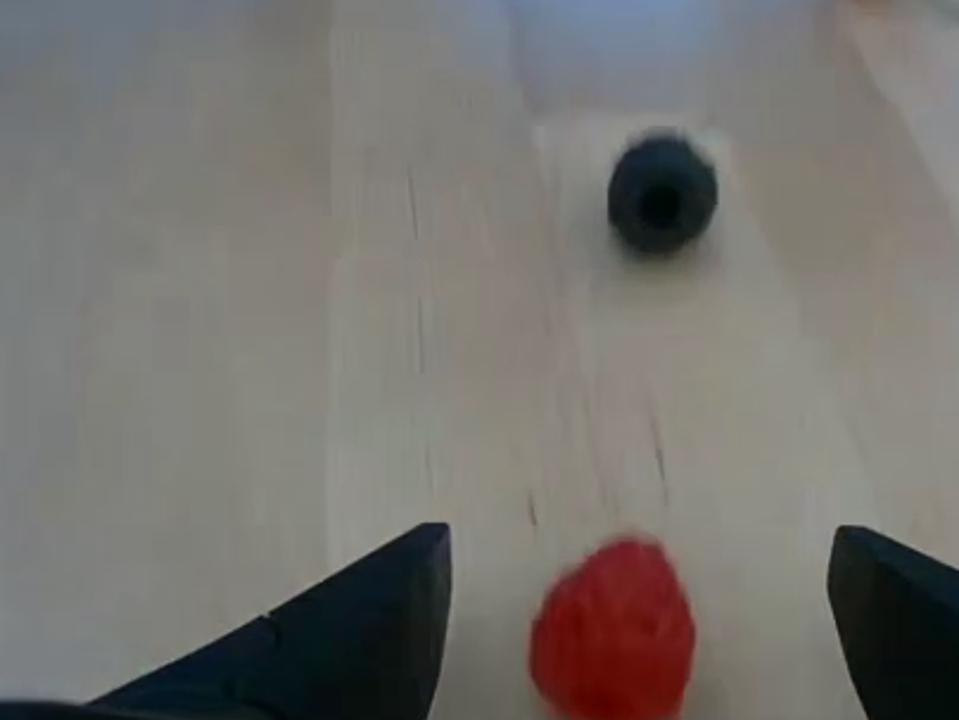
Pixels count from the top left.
Moving at the same steady speed straight from the camera, which could the gripper reach first, the dark berry at <663, 191> or the red raspberry at <613, 628>? -> the red raspberry
Which way must the camera pan, left or right, for the dark berry at <663, 191> to arrive at the middle of the frame? -> right
Rotating the picture 90 degrees counterclockwise, which would sit farther left, the red raspberry at <613, 628> or the dark berry at <663, 191>? -> the dark berry
